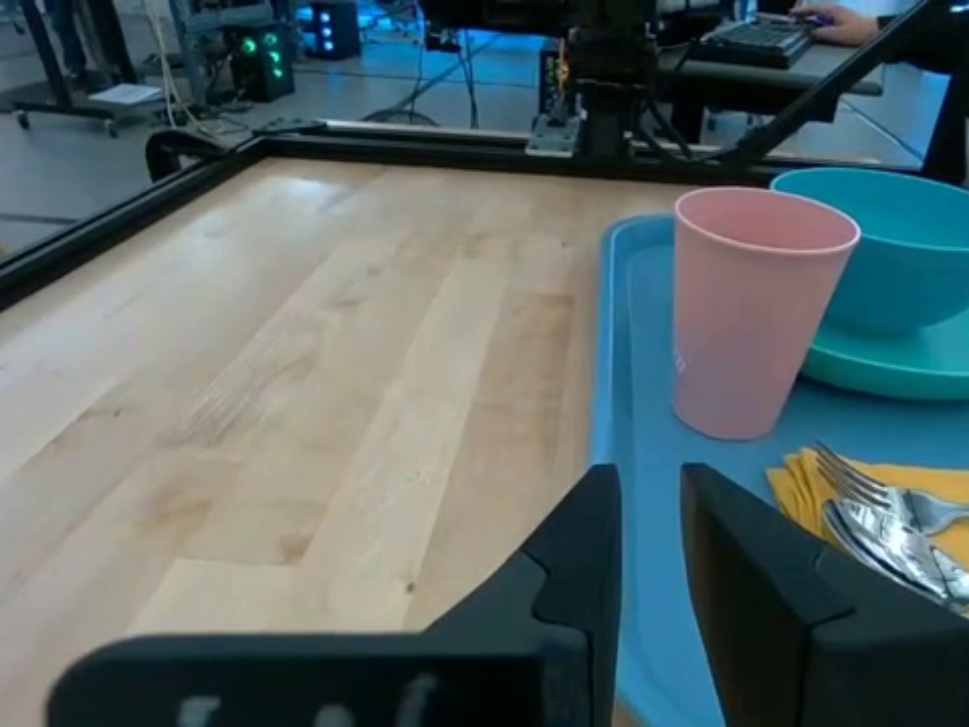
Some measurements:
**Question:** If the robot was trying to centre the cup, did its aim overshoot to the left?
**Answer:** yes

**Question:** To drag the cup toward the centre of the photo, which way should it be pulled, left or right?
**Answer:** left

